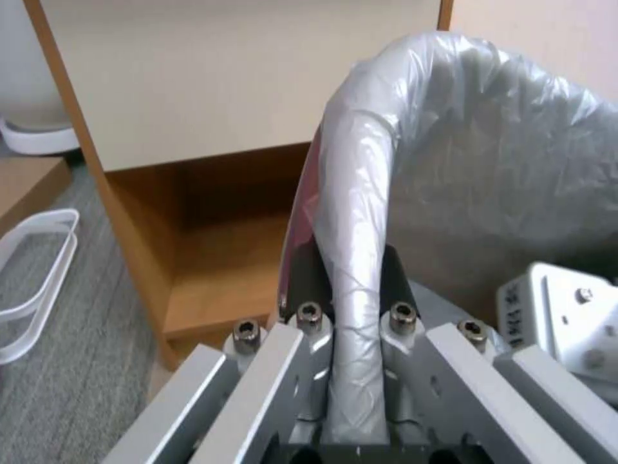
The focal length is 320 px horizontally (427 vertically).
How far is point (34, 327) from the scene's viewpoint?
555mm

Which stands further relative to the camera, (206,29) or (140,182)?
(140,182)

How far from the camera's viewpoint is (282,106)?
340 mm

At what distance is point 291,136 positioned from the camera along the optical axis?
0.359 m

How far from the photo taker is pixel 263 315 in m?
0.488

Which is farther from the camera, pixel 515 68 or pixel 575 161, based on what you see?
pixel 575 161

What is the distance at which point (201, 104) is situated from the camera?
0.325m

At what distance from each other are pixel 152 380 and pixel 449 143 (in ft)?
1.737

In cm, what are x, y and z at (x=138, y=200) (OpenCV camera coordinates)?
(-23.3, -3.3, 42.8)

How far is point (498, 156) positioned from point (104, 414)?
567 mm

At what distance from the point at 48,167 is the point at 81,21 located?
2.431 feet

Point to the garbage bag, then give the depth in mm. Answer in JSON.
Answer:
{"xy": [489, 148], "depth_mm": 128}

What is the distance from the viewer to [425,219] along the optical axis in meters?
0.163

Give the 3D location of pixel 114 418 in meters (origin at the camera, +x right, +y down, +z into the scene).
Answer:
(-0.291, 0.209, 0.467)

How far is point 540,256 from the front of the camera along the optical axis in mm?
171

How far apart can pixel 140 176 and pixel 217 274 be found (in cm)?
17.1

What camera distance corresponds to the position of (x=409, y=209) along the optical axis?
15.8 cm

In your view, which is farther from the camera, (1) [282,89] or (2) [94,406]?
(2) [94,406]
